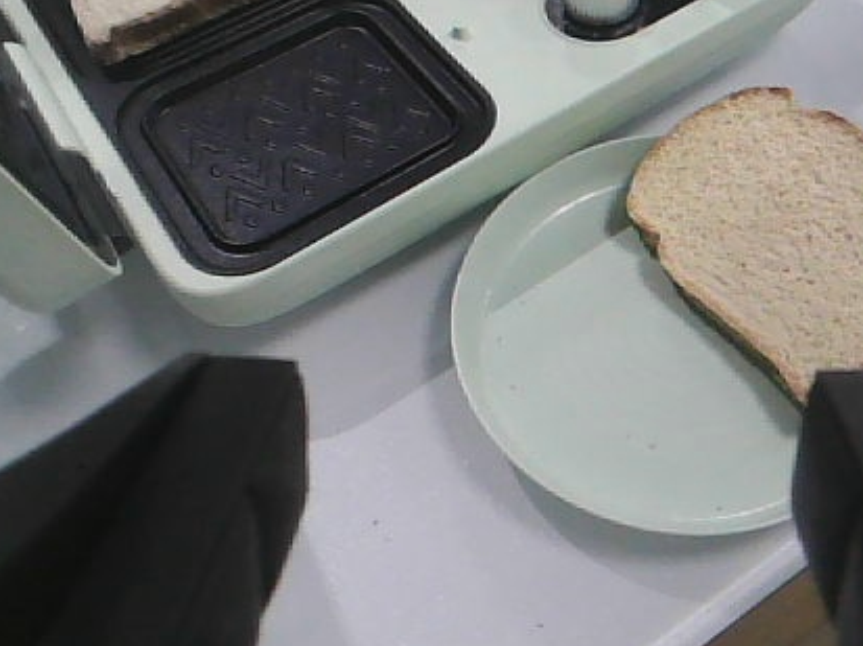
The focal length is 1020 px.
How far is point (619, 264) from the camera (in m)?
0.442
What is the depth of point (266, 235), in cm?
39.6
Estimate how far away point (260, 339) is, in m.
0.434
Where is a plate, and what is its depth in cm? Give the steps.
Position in the image: (598, 381)
Edge pixels: (517, 188), (701, 534)
Span in pixels = √((701 - 517)² + (534 - 188)²) = 392 px
Real span ≈ 16.2 cm
Distance = focal length × real span / span in pixels = 1020 × 16.2 / 392 = 42.2 cm
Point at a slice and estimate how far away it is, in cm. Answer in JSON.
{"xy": [822, 249], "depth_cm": 41.9}
